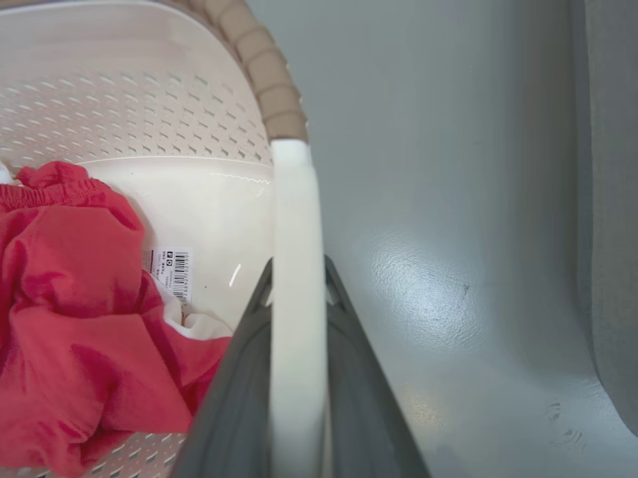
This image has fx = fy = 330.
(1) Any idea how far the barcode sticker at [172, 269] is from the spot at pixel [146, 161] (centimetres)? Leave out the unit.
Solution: 7.8
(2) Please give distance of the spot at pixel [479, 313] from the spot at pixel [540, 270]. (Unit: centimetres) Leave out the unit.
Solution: 7.1
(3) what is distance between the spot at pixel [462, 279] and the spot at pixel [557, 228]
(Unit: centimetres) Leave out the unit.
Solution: 10.1
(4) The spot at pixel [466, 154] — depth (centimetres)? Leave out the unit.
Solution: 35.8
